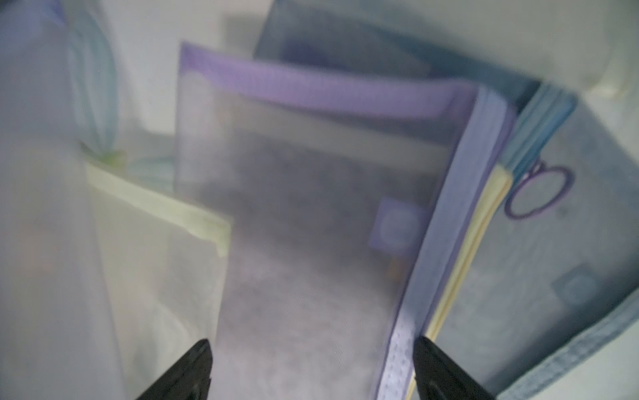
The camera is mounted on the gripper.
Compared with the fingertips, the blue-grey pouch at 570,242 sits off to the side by 13 cm to the right.
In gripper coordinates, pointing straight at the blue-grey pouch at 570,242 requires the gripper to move up.
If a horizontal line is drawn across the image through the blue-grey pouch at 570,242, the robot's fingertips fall below it.
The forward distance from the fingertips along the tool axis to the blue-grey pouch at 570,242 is 3 cm.
